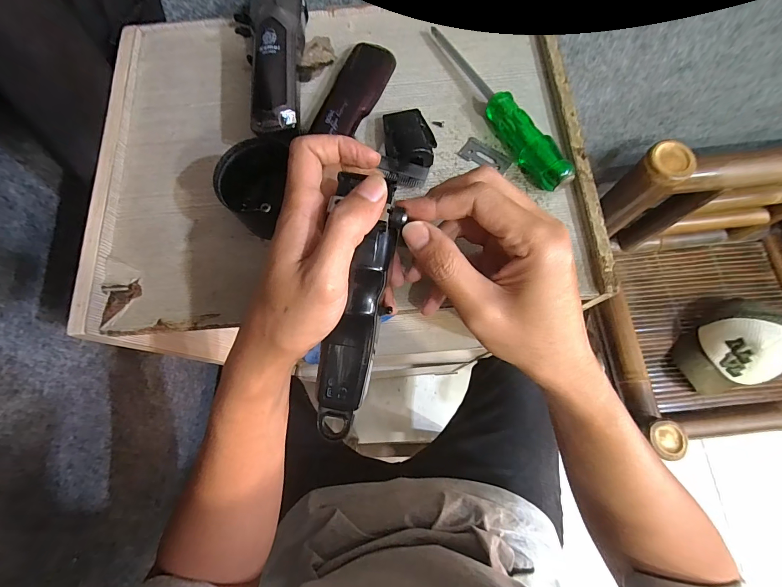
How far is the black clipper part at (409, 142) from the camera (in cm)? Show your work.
Edges: (414, 108), (414, 164)
Physical size parallel to the image plane ≈ 4.6 cm
Size in the image = 164 − 108 = 56 px
Focal length ≈ 360 px
Depth = focal length × physical size ÷ size in the image = 360 × 4.6 ÷ 56 = 29.6 cm
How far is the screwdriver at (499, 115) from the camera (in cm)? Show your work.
Edges: (434, 26), (556, 188)
Physical size parallel to the image plane ≈ 16.9 cm
Size in the image = √((556 − 434)² + (188 − 26)²) = 203 px
Depth = focal length × physical size ÷ size in the image = 360 × 16.9 ÷ 203 = 30.0 cm
